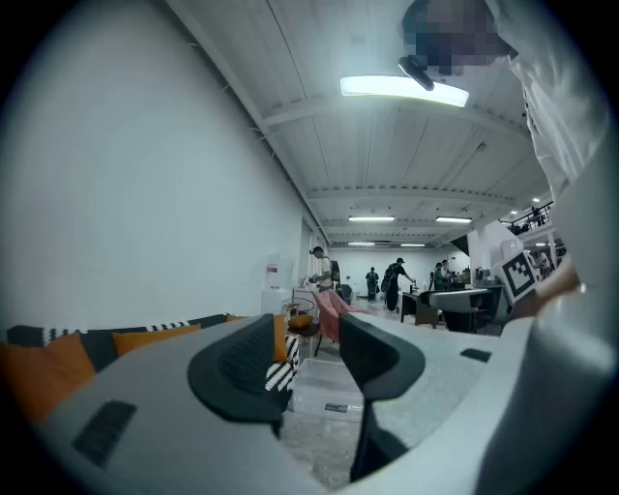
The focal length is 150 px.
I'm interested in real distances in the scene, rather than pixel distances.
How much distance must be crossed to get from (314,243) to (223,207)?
3854 mm

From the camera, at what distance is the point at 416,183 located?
2434 mm

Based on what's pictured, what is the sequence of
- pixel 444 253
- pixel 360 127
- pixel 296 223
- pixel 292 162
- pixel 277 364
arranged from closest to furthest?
pixel 277 364 → pixel 360 127 → pixel 292 162 → pixel 296 223 → pixel 444 253

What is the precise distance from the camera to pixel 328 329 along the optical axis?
1662 millimetres

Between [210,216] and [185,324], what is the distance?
85.6 cm

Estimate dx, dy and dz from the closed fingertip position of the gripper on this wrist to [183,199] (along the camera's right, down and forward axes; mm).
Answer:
(-903, -380, 718)

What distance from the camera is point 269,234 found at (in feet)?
6.588

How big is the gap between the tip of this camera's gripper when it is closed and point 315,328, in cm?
183.3

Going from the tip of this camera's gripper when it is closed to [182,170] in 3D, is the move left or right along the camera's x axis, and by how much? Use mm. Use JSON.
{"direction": "left", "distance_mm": 916}

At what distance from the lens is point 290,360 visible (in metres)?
0.927

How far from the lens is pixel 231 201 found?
1302 millimetres

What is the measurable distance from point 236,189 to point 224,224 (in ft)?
1.312

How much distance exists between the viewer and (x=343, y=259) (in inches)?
247.88

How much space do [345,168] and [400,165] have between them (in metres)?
0.969

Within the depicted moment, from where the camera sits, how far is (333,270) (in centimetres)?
278.8

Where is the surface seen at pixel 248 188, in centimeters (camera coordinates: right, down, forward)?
(-69.4, -65.7, 153.9)

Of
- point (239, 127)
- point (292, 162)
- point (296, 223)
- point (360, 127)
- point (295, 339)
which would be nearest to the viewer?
point (295, 339)

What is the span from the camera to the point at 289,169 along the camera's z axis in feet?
7.257

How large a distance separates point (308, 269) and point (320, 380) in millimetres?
3595

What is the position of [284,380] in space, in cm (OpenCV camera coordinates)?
(-16.3, 92.5, 77.8)

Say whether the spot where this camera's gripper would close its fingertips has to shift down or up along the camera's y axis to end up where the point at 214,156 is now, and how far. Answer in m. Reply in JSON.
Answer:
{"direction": "up", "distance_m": 0.844}

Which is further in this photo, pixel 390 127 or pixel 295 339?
pixel 390 127

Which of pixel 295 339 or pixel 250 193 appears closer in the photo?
pixel 295 339

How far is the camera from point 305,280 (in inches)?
129.78

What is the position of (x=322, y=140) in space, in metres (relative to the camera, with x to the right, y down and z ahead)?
(0.197, -1.498, 1.821)

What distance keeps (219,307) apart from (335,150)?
98.23 inches

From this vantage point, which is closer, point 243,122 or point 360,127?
point 243,122
